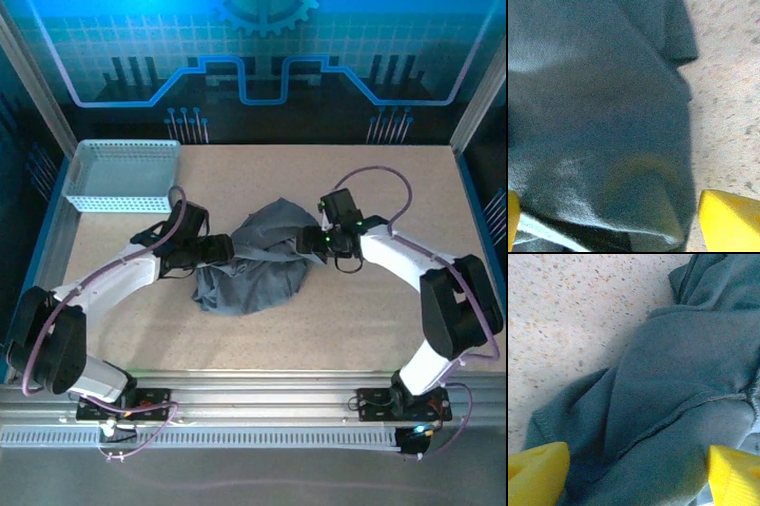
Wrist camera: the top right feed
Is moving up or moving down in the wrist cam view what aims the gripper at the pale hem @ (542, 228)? Down.
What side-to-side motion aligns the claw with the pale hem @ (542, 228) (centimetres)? Left by 2.6 cm.
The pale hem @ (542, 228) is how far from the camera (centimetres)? Roughly 9.5 cm.
